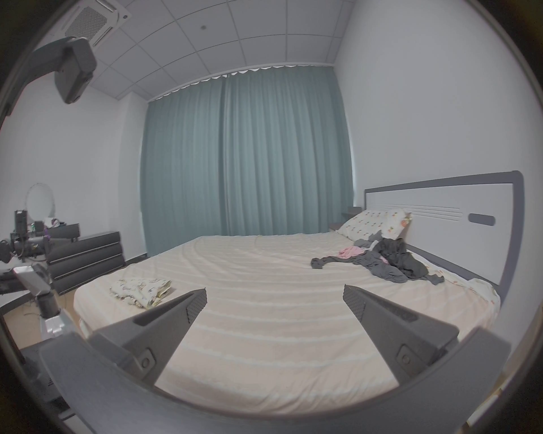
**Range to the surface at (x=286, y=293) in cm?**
54.2 cm.

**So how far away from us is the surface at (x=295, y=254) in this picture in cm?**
96.7 cm.

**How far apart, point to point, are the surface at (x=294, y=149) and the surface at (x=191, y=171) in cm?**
146.8 cm.

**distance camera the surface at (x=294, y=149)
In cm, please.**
176.1 cm.

